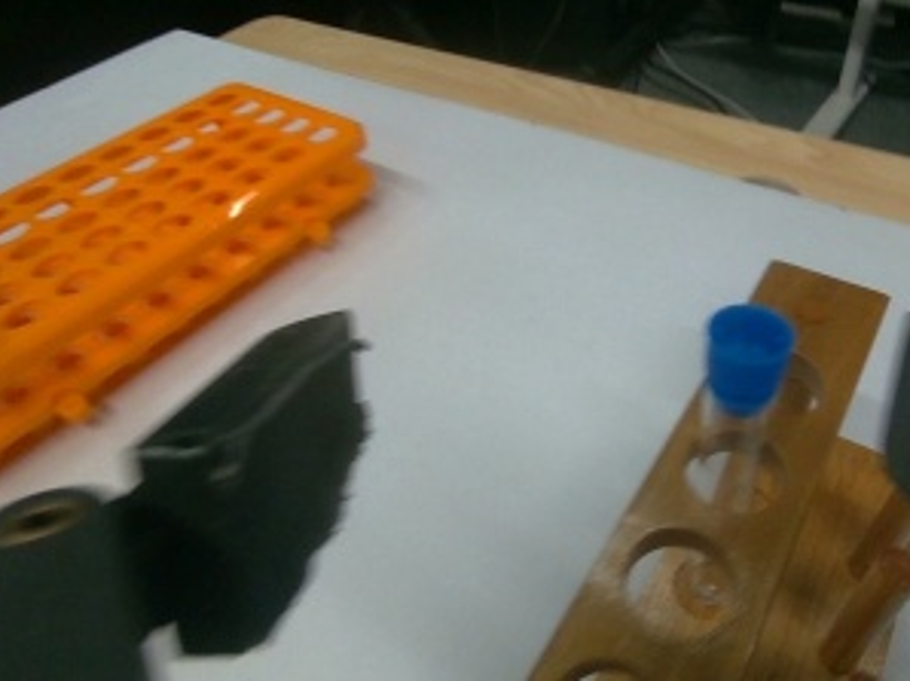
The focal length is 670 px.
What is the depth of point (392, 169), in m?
0.411
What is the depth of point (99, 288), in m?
0.273
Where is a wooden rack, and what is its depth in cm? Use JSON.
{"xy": [703, 526], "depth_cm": 14.0}
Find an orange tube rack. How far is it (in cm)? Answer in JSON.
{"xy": [90, 239], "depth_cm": 30.3}
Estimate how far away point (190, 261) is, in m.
0.298
